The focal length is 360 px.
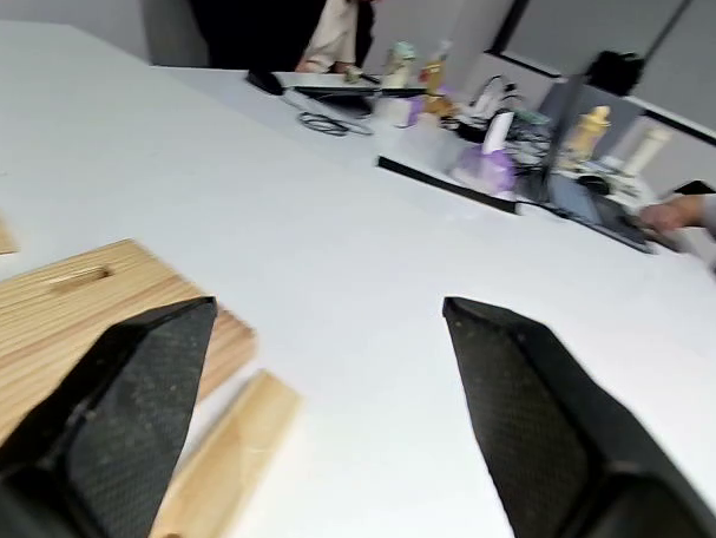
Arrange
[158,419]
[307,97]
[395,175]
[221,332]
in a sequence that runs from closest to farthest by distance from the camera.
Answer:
[158,419] → [221,332] → [395,175] → [307,97]

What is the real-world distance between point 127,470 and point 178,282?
0.19 meters

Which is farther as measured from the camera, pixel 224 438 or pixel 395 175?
pixel 395 175

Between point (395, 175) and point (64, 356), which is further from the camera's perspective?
point (395, 175)

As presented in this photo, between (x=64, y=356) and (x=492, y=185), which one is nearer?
(x=64, y=356)

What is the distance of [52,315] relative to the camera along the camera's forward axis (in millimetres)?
182

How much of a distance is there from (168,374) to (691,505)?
0.281ft

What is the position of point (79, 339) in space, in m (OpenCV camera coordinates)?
(-0.143, 0.036, 0.178)

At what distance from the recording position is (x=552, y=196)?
72.3 cm

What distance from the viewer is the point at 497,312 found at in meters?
0.08

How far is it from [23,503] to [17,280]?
207mm

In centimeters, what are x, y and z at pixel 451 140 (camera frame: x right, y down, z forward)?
(22.4, -30.8, 88.6)

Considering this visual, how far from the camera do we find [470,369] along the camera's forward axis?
0.09 m

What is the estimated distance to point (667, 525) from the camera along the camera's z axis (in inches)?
1.68

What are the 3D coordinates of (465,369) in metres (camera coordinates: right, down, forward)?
(0.026, 0.025, 0.088)

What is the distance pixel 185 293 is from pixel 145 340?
0.18 m

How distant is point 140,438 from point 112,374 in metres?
0.01

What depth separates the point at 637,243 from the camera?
2.235 ft

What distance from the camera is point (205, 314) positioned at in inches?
3.63

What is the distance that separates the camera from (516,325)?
0.07 m

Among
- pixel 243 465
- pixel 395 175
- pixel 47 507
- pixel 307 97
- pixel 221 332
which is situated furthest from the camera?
pixel 307 97

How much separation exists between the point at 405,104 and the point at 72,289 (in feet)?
2.63

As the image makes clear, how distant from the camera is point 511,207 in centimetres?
63.0
